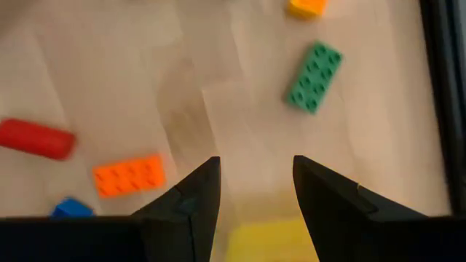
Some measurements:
> Suppose a pointer is wrongly resting on the orange brick @ (129,175) instead of the green brick @ (314,77). To fix it, should it slide right or left in the picture? Answer in JSON.
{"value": "right"}
> If the gripper were directly over the orange brick @ (129,175) but should be over the green brick @ (314,77), which way should it shift to correct the error, right or left? Answer in JSON.
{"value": "right"}
